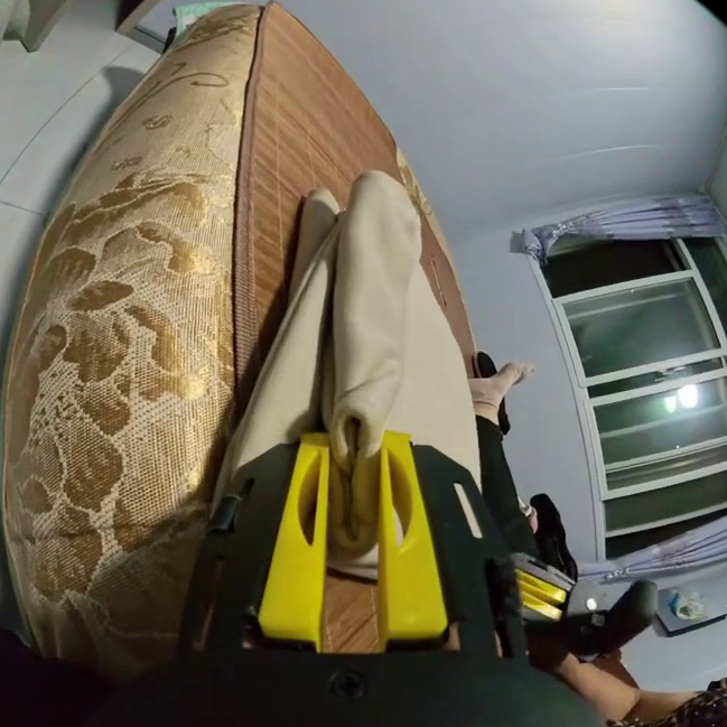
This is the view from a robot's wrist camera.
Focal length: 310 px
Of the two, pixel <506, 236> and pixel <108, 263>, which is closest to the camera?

pixel <108, 263>

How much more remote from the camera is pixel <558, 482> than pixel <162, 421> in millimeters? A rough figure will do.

roughly 2112mm

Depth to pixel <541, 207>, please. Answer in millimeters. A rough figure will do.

roughly 2828mm

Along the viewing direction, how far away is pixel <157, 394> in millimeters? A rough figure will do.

roughly 154mm

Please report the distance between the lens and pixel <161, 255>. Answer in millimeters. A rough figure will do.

roughly 186mm

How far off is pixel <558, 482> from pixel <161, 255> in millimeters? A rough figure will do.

roughly 2934mm

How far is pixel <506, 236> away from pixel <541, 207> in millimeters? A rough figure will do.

roughly 498mm

